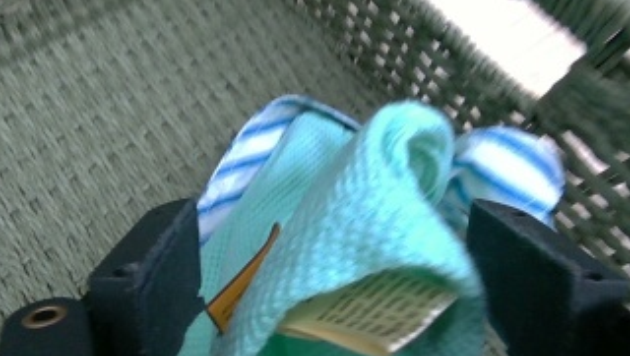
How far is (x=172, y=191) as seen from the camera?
0.671 feet

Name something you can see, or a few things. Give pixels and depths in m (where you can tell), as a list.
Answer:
- striped cloth [241, 158]: 0.193 m
- mint cloth [371, 209]

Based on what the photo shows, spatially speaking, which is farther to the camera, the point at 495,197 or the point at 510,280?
the point at 495,197

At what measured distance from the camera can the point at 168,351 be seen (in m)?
0.075

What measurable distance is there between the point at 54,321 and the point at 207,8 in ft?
0.731

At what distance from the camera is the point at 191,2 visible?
250 millimetres

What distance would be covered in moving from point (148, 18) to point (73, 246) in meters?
0.135

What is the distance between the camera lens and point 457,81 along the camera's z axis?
0.175 m

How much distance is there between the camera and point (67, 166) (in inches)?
8.15

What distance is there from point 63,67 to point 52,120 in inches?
1.30

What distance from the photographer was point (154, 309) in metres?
0.070

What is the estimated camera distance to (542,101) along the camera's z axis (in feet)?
0.482

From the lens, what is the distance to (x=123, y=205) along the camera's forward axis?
20.0cm

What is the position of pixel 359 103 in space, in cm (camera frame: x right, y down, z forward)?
(2.3, -3.9, 22.7)

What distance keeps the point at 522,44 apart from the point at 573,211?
0.129 metres

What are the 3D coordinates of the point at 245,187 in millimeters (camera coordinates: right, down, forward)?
(-31, 5, 190)

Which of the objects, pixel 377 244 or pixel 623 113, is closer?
pixel 377 244

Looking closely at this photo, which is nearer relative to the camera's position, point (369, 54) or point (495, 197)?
point (495, 197)
